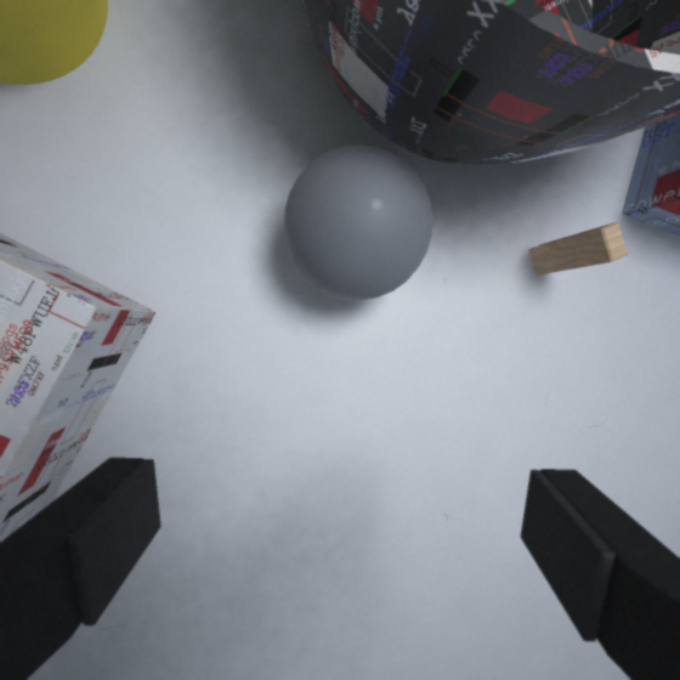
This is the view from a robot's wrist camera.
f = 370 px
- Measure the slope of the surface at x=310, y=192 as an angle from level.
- Approx. 48 deg.
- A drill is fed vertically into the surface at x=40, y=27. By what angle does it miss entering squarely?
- Approx. 89 deg.
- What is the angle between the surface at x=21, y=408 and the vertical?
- Approx. 90 deg.
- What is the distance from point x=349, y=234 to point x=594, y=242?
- Approx. 12 centimeters.
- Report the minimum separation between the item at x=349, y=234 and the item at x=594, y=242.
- Approx. 8 centimeters.
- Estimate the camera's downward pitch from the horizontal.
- Approx. 80 deg.
